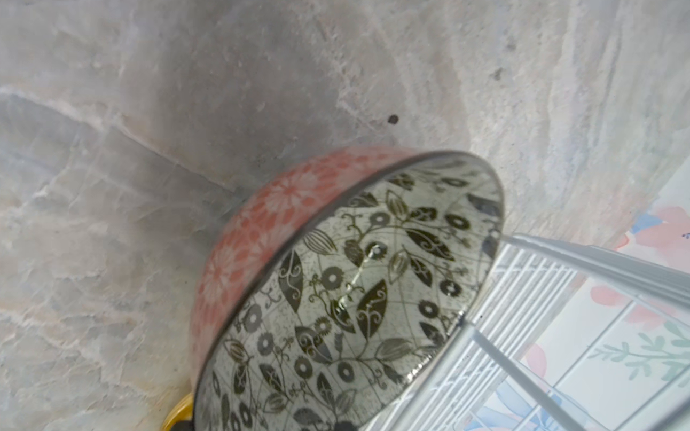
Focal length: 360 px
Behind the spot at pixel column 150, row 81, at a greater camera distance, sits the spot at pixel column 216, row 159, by 2.4 cm.
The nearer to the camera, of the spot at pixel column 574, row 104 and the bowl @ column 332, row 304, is the bowl @ column 332, row 304.
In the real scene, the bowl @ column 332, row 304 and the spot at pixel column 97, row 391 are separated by 10.7 cm, point to point.
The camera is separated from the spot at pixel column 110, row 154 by 9.3 cm.
